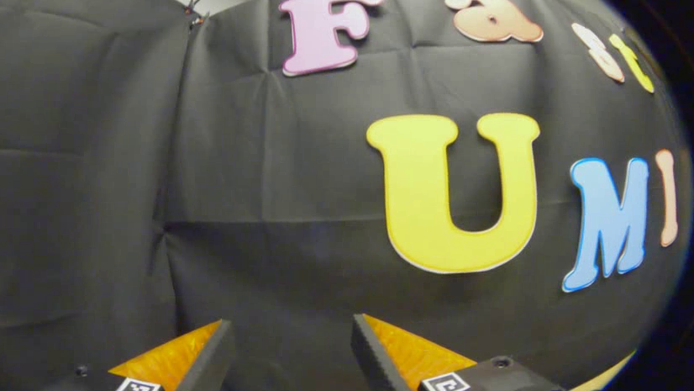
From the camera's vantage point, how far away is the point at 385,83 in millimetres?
562

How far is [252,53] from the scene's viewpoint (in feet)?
2.092

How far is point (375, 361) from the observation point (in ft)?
0.311

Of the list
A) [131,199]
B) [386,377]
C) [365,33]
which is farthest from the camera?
[365,33]

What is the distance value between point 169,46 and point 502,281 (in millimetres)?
1186

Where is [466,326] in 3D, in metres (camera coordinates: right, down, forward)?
(0.279, 0.313, 0.480)

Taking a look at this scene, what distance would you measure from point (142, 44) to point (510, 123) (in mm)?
1023

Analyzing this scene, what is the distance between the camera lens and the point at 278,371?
0.530 meters

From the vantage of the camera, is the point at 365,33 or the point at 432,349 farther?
the point at 365,33

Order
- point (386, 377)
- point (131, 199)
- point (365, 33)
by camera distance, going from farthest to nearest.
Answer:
1. point (365, 33)
2. point (131, 199)
3. point (386, 377)

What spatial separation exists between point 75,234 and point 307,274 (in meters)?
0.535

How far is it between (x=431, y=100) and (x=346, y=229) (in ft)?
1.197

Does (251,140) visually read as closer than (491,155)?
No

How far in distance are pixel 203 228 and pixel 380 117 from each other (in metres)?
0.513

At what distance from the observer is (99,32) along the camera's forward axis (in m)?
0.358

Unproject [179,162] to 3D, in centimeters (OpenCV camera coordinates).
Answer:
(-45.0, -10.6, 62.2)

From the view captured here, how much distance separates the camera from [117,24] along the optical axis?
0.408 metres

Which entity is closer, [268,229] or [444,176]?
[444,176]

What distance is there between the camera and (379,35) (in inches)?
22.61

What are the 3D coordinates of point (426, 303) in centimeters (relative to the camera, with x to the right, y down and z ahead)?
(17.6, 24.8, 50.3)

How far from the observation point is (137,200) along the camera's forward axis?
511 mm

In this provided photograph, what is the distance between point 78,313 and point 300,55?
0.904 metres

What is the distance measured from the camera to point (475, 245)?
491mm
